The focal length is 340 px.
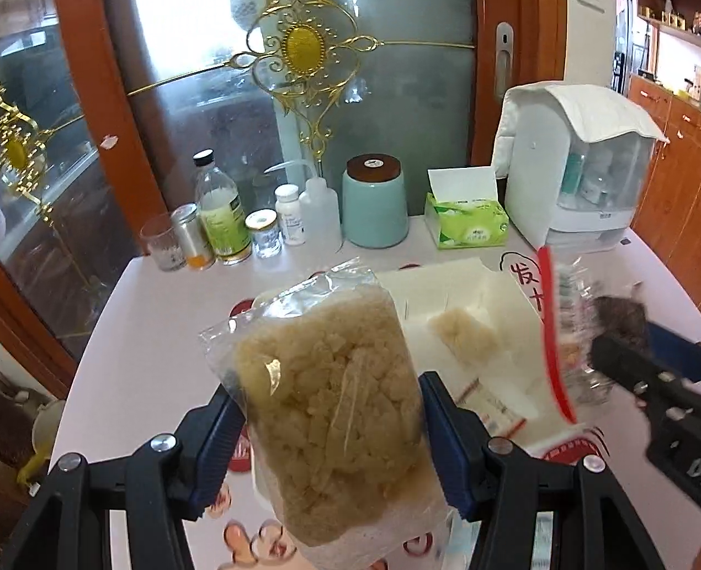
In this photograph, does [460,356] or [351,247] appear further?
[351,247]

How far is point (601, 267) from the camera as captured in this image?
1.680 ft

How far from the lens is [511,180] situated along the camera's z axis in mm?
556

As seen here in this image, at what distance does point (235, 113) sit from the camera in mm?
492

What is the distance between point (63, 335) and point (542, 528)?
1260 mm

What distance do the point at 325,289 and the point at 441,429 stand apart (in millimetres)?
60

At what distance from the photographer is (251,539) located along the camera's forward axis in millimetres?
261

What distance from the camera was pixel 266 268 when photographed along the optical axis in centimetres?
55.6

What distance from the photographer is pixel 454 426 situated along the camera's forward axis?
0.087m

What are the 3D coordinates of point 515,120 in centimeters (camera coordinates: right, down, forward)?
(28.5, -27.9, 48.1)

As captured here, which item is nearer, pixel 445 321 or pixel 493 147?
pixel 445 321

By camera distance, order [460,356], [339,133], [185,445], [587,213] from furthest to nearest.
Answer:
[339,133] > [587,213] > [460,356] > [185,445]

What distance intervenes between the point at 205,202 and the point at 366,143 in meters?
0.296

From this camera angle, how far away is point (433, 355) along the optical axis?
1.360 feet

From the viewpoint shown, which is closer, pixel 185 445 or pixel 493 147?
pixel 185 445

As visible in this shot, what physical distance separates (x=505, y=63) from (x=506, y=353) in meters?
0.496

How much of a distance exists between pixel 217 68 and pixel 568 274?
545 mm

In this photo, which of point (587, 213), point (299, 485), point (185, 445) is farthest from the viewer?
point (587, 213)

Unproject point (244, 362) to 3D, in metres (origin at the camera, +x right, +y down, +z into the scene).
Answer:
(-0.032, 0.024, 0.100)

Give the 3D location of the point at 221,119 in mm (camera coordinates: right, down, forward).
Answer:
(-211, -279, 493)

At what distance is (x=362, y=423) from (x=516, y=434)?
0.310 meters

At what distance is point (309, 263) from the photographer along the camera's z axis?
1.837 ft

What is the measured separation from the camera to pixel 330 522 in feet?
0.315
